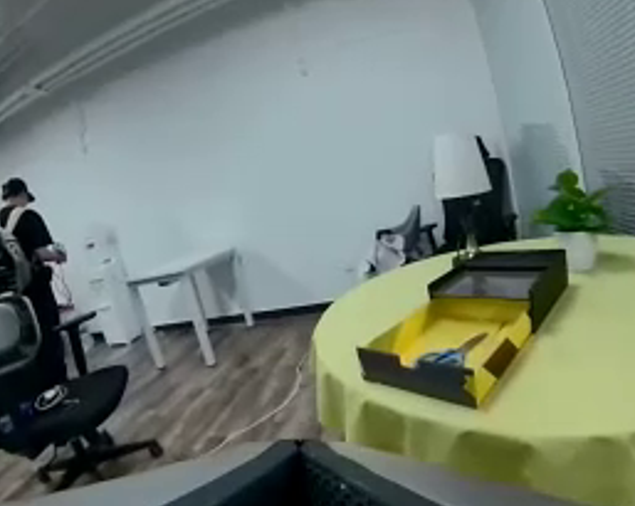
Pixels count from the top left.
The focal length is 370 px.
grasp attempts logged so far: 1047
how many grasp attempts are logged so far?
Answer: 1047 grasp attempts
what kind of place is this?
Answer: It looks like an office-type room with white walls, desks and swivel chairs.
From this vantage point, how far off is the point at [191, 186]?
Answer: around 3.29 m
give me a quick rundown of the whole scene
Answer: A round table with a yellow-green cover holds an open black and yellow box with scissors in it, plus a potted plant and a lamp with a white shade. To the left there's a black office chair, a white table and a person in dark clothes and a hat. A pale cable runs across the floor.
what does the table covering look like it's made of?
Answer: It looks like fabric, since it hangs in soft folds over the edge.
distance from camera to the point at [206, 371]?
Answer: around 2.50 m
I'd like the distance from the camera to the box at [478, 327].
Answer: around 0.64 m
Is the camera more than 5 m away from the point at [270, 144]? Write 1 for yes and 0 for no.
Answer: 0
